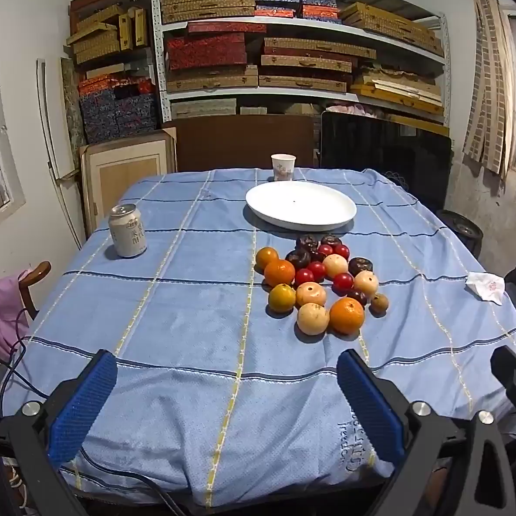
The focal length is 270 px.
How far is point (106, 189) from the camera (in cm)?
151.6
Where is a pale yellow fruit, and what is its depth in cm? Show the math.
Location: (313, 318)
Edges: (313, 302), (313, 335)
Size in the image = 335 − 302 = 33 px
Real size ≈ 4.0 cm
Depth = focal length × real size ÷ size in the image = 270 × 4.0 ÷ 33 = 32.7 cm
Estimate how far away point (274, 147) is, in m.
1.425
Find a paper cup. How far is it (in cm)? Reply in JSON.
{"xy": [284, 162], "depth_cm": 70.3}
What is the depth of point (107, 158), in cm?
144.3
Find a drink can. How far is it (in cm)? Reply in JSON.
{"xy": [126, 229], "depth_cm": 45.2}
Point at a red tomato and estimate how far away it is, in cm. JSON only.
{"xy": [303, 274], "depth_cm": 38.2}
